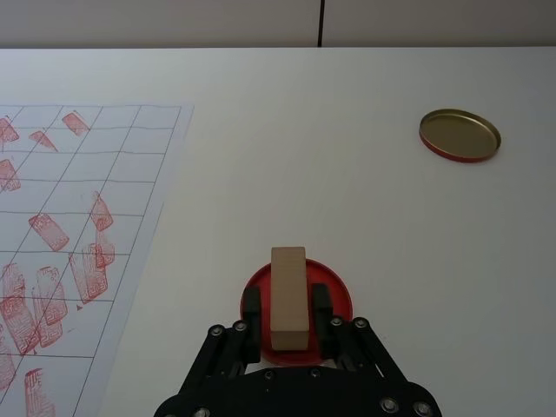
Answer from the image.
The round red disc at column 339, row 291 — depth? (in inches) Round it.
roughly 8 inches
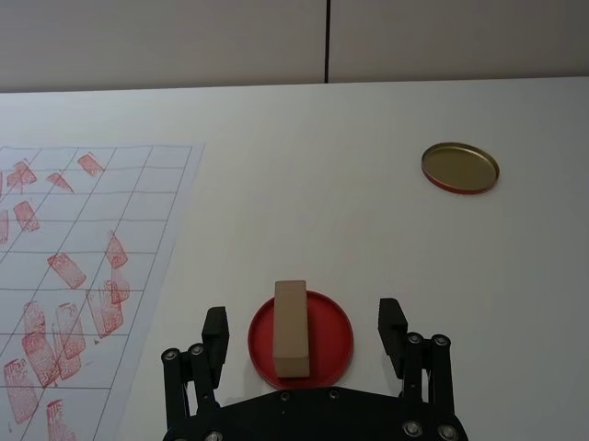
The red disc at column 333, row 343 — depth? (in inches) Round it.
roughly 9 inches
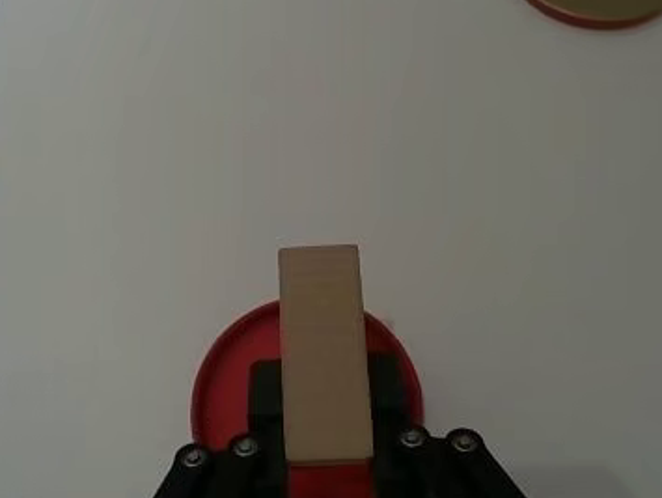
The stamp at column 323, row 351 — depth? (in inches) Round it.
roughly 6 inches
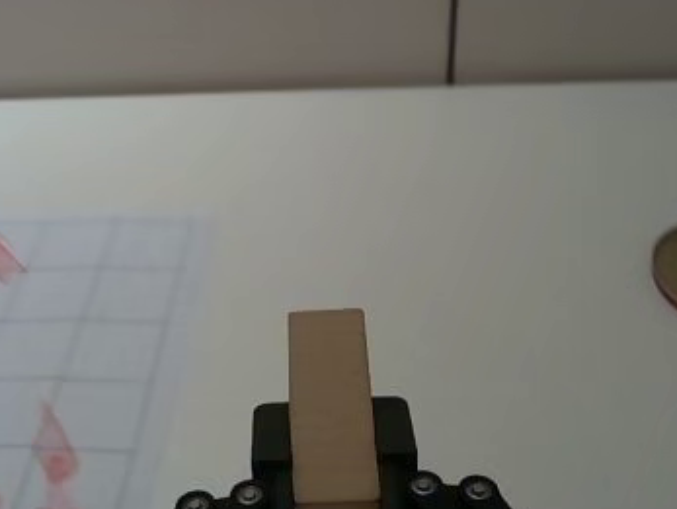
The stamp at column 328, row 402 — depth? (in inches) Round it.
roughly 6 inches
